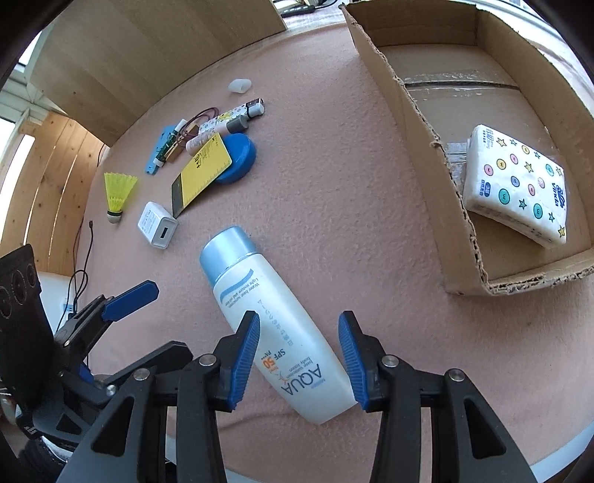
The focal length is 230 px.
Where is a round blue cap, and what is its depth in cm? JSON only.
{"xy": [232, 245], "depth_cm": 14.6}
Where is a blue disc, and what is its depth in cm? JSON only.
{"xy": [240, 146], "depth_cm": 18.0}
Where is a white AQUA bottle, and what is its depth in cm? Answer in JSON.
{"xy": [296, 357], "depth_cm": 12.0}
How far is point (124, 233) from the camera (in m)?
0.271
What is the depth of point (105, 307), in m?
0.137
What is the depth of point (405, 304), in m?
0.126
